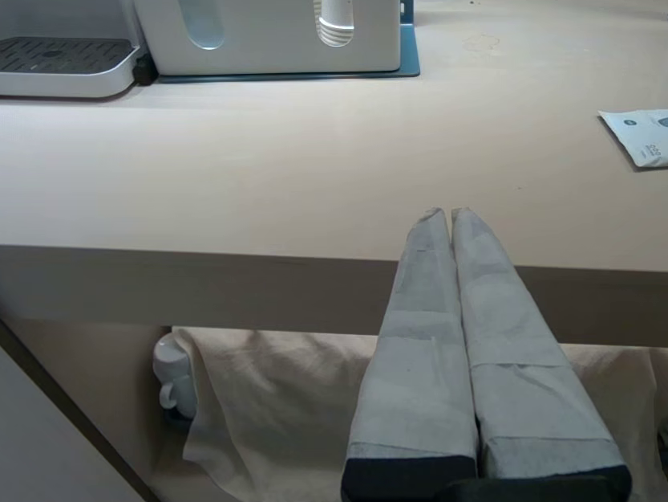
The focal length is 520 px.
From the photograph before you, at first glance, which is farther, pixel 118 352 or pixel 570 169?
pixel 118 352

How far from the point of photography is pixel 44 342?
582 millimetres

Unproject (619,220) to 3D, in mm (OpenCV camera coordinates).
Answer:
(227, -25, 390)

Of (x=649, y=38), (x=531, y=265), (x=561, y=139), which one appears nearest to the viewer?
(x=531, y=265)

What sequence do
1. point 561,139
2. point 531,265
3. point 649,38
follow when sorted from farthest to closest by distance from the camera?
point 649,38
point 561,139
point 531,265

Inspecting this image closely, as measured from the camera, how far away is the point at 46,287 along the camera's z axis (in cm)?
47.7

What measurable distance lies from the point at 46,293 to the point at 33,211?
72 mm

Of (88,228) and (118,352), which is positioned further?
(118,352)

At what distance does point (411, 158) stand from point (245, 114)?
189 millimetres

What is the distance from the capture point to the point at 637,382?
0.623 meters

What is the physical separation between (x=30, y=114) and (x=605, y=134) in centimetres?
58.8

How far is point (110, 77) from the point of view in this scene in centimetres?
58.9

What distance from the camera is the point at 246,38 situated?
0.583 meters

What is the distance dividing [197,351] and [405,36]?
50.4 cm

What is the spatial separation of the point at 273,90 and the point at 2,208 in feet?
0.914

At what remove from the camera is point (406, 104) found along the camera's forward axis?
1.794 feet

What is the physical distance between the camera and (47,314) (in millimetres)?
513

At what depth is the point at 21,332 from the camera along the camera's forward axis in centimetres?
55.6

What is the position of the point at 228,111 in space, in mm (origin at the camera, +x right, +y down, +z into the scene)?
(-108, -145, 561)

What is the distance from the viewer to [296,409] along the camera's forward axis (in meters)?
0.759

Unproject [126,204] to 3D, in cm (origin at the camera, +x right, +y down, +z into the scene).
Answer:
(-17.1, -3.9, 46.0)

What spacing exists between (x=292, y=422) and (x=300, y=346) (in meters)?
0.124

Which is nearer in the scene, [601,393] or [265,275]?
[265,275]
